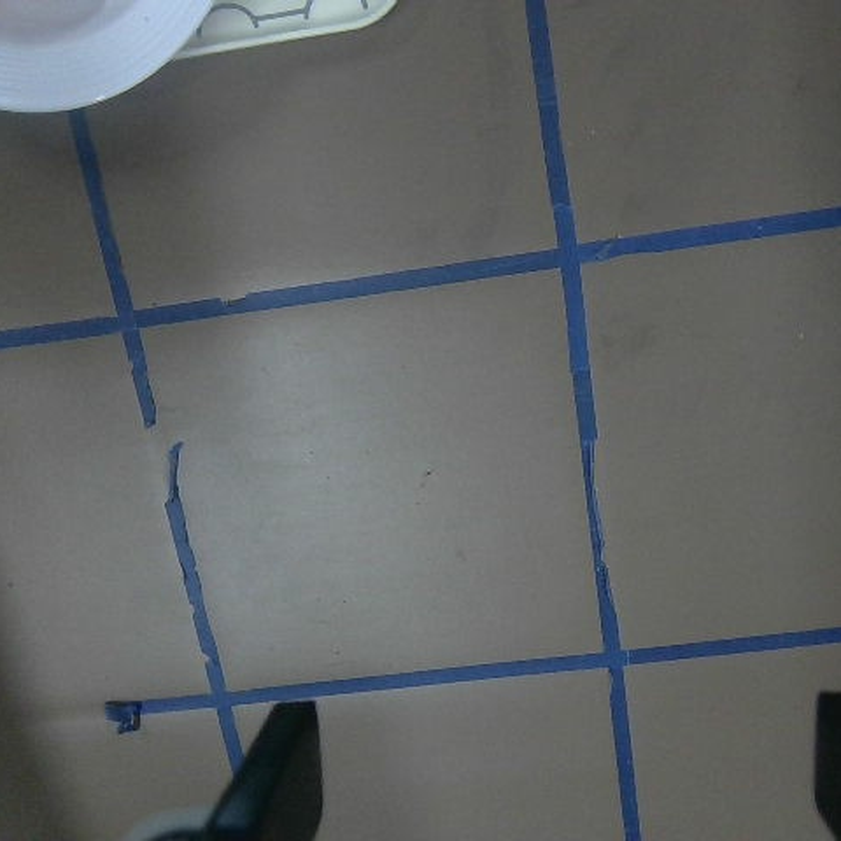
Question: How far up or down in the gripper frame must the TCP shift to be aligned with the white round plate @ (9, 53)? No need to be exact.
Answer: Move 8 in up.

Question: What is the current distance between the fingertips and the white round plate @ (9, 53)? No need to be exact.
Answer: Something like 17 in.

